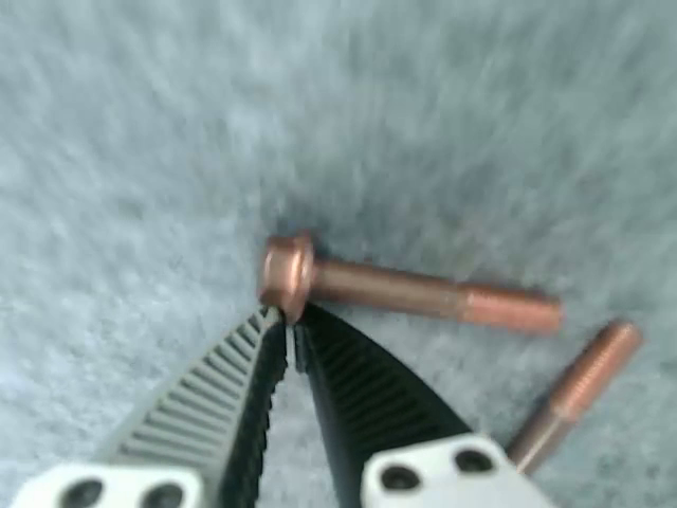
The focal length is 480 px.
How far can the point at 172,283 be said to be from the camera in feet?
0.36

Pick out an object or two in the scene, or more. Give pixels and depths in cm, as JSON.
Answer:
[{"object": "copper bolt", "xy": [412, 293], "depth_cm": 10.8}]

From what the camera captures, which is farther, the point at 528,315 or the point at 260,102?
the point at 528,315

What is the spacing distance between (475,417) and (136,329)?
3.63 inches

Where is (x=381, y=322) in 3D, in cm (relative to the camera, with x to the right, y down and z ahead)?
(1.1, 1.6, 11.6)

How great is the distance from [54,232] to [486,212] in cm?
9.1

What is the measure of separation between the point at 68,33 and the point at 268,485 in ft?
0.42

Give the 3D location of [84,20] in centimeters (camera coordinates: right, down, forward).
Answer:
(-4.2, -4.0, 8.0)

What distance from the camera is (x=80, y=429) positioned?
0.13 meters

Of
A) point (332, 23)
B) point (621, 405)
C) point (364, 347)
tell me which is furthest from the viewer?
point (621, 405)

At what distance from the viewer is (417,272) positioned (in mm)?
108

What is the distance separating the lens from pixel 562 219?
0.10 m

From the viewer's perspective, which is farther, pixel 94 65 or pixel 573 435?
pixel 573 435

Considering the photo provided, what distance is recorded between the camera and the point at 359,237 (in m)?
0.10

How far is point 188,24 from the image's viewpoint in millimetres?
81

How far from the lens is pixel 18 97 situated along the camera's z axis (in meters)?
0.09

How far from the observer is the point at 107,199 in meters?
0.10

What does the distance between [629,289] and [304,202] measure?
77 millimetres
